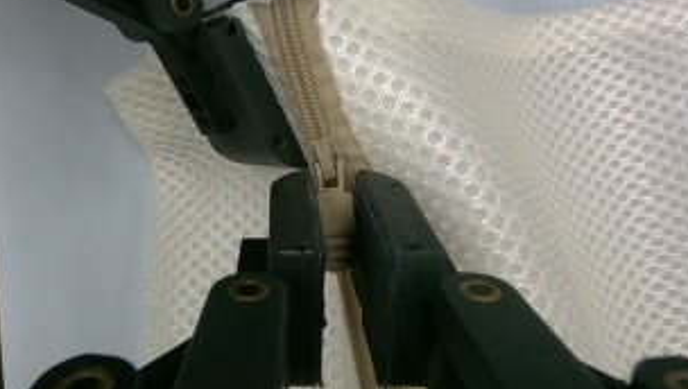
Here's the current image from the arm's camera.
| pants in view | no |
| lens-to-beige zipper distance | 94 millimeters |
